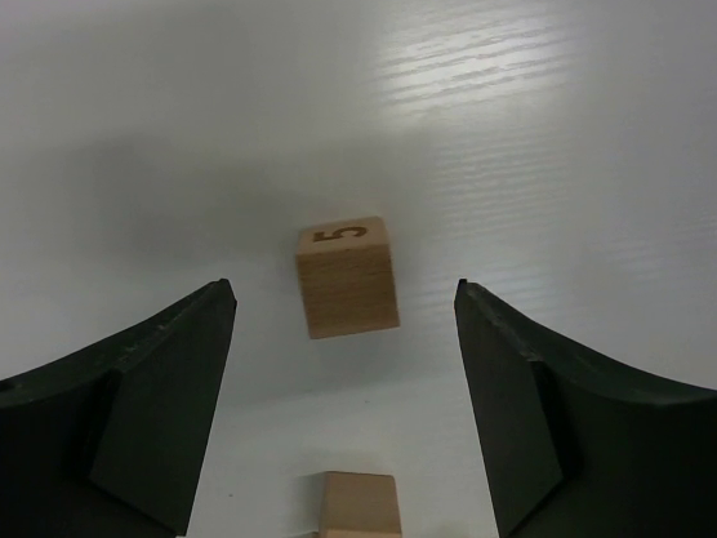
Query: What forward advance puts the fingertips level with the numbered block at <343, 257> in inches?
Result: ~0.5 inches.
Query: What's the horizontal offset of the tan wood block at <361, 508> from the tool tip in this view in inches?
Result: 0.2 inches right.
